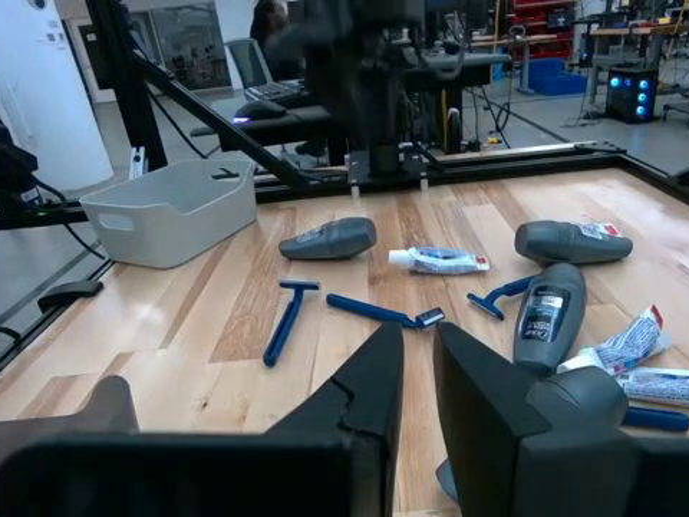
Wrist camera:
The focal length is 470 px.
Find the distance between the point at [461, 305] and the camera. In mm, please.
419 mm.
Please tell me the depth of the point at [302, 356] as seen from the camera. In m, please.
0.382 m.
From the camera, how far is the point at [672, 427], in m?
0.263 m.
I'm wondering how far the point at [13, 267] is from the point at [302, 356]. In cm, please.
339.2 cm.
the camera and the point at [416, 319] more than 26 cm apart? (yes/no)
Yes.
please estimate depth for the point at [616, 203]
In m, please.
0.587 m.
